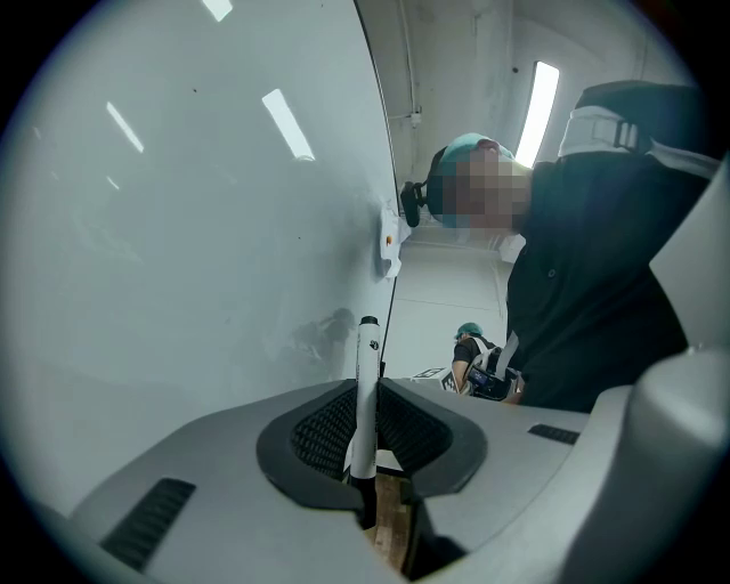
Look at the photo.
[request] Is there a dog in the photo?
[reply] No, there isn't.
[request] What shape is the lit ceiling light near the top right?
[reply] It is a long, narrow rectangle.
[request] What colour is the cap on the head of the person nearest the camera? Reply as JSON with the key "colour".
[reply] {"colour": "teal"}
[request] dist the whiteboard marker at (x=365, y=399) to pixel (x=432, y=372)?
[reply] Around 236 millimetres, point to point.
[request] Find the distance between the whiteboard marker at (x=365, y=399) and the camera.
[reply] That's 106 millimetres.
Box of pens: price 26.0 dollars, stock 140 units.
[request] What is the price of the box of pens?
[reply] The box of pens costs 26.0 dollars.
